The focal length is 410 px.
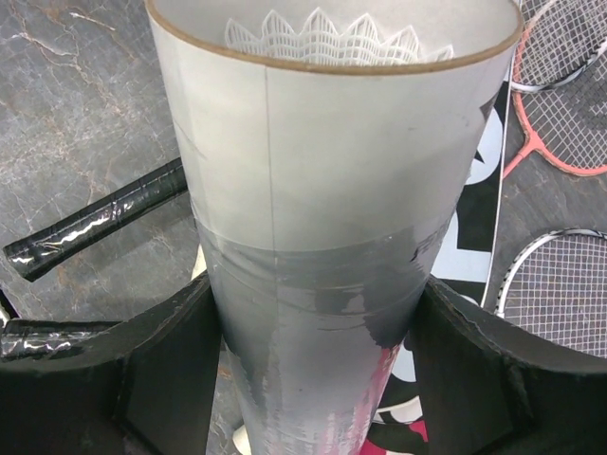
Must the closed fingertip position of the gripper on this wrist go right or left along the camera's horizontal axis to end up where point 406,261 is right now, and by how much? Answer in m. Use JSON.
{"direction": "right", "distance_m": 0.019}

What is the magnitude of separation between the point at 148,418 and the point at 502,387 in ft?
0.212

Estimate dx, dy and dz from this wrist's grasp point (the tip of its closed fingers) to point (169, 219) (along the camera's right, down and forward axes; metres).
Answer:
(-0.118, -0.024, 0.202)

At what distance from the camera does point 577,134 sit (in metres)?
0.438

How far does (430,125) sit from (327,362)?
0.070 m

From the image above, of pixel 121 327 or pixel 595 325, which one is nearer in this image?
pixel 121 327

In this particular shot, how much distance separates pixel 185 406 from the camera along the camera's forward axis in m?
0.099

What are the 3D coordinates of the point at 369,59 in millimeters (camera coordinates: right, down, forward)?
(18, -46, 112)

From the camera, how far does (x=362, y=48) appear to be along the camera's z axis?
0.111 meters

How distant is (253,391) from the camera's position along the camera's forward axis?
12.9 centimetres

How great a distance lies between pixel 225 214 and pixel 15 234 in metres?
0.316

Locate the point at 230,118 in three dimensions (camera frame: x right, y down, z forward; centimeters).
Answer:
(-1.2, -1.8, 7.0)

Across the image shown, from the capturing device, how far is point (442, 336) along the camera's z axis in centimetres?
10.1

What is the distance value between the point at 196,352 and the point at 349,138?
7.1 centimetres

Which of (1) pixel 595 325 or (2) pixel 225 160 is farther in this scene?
(1) pixel 595 325

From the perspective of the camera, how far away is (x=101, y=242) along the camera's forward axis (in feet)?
1.116

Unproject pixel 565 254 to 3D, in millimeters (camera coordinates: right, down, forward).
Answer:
(290, 30, 437)

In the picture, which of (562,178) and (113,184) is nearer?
(113,184)

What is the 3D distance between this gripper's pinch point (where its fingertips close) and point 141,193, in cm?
20.0

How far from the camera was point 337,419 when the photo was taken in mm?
129

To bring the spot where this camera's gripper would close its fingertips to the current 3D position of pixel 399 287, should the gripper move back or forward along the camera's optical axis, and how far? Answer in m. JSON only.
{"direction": "back", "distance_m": 0.048}

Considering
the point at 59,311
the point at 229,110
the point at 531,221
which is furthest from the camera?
the point at 531,221

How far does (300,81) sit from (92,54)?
34.4 cm

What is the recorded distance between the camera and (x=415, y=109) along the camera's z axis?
66 millimetres

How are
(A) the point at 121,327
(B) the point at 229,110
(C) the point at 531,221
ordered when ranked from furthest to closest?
(C) the point at 531,221
(A) the point at 121,327
(B) the point at 229,110

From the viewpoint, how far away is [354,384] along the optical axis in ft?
0.395

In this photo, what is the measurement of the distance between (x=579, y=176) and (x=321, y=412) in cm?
45.7
